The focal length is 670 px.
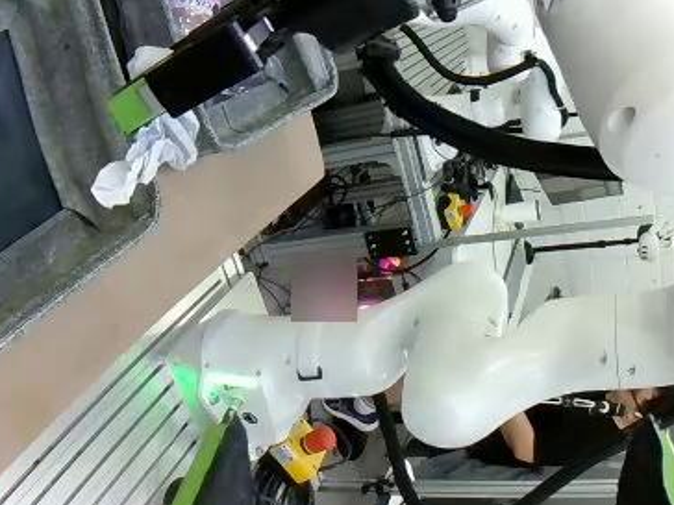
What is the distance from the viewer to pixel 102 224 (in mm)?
538

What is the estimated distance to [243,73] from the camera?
32.3cm

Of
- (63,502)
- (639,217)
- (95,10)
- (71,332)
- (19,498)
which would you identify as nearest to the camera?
(95,10)

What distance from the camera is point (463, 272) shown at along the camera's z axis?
32.11 inches

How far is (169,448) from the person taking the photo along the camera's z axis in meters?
0.816

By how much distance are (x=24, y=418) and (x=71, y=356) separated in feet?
0.230

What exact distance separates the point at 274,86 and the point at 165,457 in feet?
1.600

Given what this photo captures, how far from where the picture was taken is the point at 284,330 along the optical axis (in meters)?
0.868

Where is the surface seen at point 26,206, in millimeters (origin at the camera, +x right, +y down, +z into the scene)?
(-243, -37, 489)

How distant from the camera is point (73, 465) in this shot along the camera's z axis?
0.677 m

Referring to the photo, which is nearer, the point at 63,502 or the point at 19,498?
the point at 19,498

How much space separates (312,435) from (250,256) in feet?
4.076

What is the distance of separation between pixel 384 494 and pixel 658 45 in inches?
38.51

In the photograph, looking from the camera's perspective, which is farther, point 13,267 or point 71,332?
point 71,332

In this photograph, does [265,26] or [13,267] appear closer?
[265,26]

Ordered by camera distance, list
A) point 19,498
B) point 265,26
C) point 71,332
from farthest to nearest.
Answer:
point 19,498 → point 71,332 → point 265,26

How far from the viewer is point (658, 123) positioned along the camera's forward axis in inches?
11.07

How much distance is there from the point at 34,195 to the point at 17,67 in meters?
0.102

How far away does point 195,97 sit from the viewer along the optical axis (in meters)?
0.331

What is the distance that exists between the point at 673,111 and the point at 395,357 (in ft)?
1.838

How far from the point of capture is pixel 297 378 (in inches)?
32.87

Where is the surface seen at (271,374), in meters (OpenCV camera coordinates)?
(-0.084, 0.154, 0.842)

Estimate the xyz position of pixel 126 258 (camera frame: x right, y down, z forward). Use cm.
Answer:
(-19.3, 0.4, 59.7)
